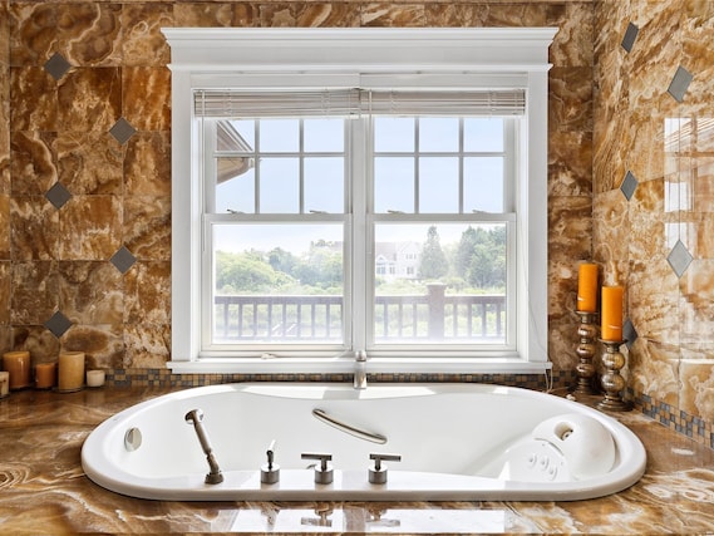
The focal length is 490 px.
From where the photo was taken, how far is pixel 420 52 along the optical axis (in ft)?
7.13

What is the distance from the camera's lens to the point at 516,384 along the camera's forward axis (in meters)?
2.18

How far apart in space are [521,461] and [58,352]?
2.10 meters

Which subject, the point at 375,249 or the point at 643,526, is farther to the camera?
the point at 375,249

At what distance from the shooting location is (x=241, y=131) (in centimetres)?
234

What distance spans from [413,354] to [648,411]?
98cm

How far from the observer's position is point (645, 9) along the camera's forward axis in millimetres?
1818

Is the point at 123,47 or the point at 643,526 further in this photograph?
the point at 123,47

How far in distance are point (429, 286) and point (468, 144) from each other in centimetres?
71

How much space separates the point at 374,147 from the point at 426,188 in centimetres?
32

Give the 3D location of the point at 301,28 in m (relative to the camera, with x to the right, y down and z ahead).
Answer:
(-0.24, -1.07, 2.17)

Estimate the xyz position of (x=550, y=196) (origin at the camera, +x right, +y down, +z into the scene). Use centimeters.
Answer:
(89, -33, 219)

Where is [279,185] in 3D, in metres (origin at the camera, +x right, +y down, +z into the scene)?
(-0.37, -0.40, 2.34)

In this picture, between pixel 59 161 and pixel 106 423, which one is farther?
pixel 59 161

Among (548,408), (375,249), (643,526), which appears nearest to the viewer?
(643,526)

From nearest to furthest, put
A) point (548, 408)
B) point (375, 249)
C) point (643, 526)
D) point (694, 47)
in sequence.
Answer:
point (643, 526), point (694, 47), point (548, 408), point (375, 249)

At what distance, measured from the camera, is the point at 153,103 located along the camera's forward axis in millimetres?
2222

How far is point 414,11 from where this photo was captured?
7.13 feet

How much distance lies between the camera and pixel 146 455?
176 centimetres

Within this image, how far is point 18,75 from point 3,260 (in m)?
0.84

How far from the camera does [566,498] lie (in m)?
1.16

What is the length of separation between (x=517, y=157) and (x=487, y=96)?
0.32 m

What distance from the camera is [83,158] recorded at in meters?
2.23
